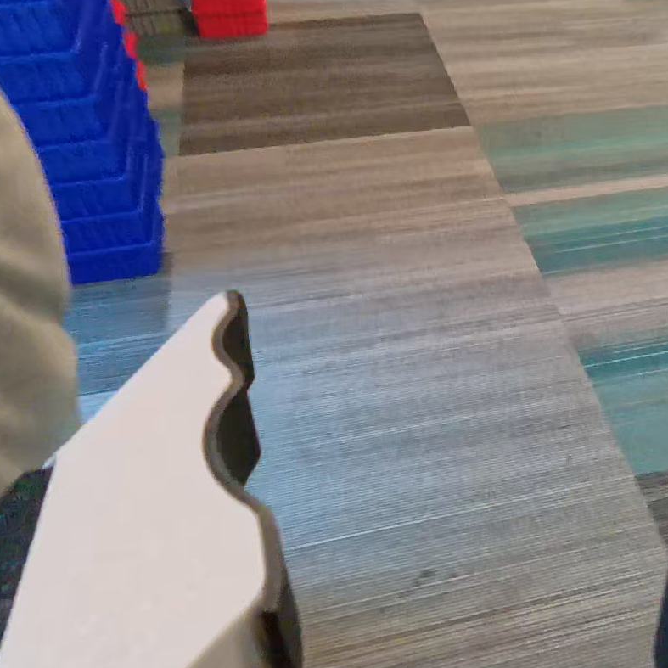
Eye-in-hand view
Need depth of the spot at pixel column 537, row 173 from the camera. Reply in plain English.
Somewhere near 2.00m.
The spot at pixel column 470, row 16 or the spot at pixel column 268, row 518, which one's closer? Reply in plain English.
The spot at pixel column 268, row 518.
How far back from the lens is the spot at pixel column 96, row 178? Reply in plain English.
Close to 1.67m.
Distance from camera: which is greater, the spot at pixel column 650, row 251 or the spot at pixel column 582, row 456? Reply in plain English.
I think the spot at pixel column 650, row 251.
